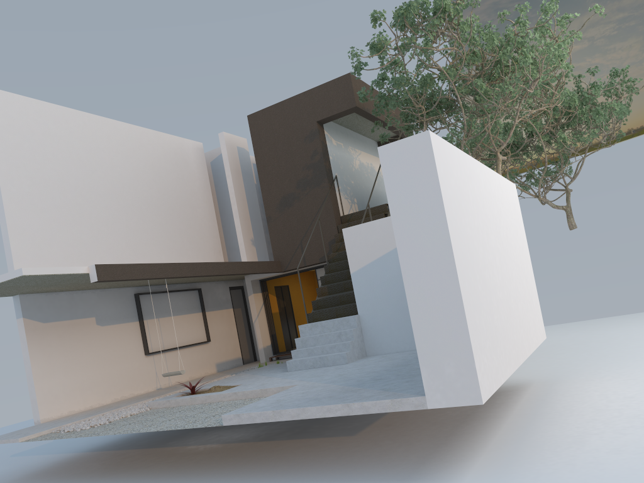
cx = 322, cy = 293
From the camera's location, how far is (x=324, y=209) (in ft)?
40.0

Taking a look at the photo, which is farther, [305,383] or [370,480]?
[305,383]

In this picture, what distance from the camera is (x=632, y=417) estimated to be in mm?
5685

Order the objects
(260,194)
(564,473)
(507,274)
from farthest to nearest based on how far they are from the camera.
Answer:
1. (260,194)
2. (507,274)
3. (564,473)

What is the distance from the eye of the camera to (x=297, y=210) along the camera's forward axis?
12.5m

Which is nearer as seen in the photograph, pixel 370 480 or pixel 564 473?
pixel 564 473

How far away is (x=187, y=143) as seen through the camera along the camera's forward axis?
1377 cm

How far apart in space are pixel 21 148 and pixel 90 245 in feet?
6.71

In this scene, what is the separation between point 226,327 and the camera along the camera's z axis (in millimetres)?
13813

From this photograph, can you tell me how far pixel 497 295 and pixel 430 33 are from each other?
14.8ft

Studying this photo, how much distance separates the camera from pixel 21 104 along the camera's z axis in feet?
32.8

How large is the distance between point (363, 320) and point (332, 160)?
180 inches

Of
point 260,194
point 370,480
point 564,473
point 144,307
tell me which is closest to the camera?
point 564,473

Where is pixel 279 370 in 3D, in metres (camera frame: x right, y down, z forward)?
(-0.76, 1.38, 9.98)

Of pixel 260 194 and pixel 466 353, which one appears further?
pixel 260 194

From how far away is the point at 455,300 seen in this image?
4.70 m

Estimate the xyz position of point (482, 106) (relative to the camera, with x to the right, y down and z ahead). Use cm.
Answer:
(286, -334, 989)

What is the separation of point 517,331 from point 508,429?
1.14 m

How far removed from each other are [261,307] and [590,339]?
7554mm

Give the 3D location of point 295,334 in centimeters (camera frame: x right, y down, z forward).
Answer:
(-72, 109, 1499)

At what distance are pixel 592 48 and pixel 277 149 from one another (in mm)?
13585

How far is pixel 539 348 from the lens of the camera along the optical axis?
1206cm

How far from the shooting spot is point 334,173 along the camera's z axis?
1249 cm
